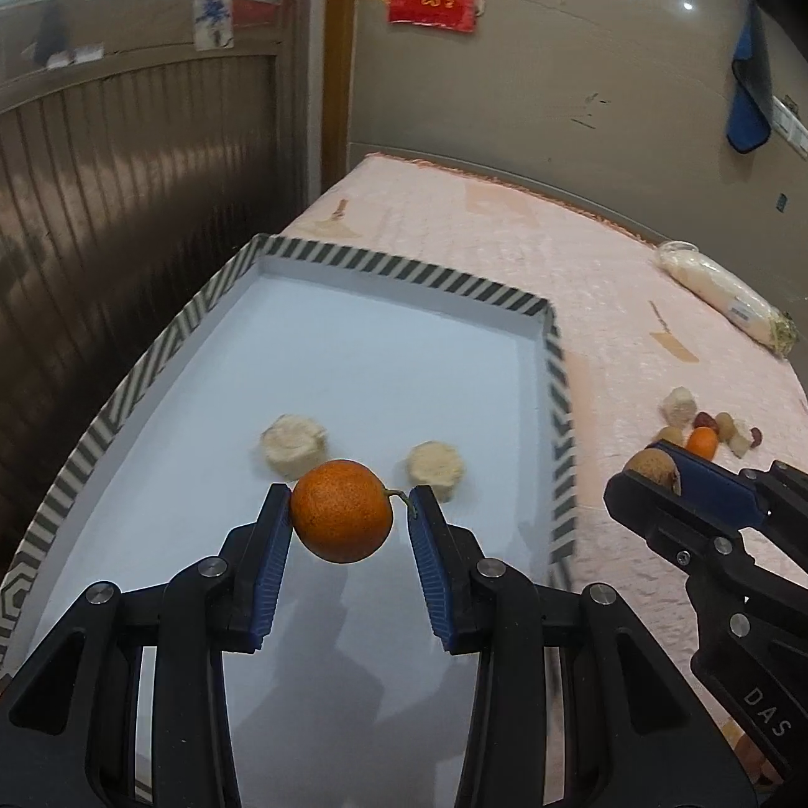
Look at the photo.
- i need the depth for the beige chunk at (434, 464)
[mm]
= 176
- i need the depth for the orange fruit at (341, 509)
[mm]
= 105
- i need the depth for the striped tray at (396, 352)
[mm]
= 243
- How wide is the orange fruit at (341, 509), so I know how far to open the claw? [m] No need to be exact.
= 0.03
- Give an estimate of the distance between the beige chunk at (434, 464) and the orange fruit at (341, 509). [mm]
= 82
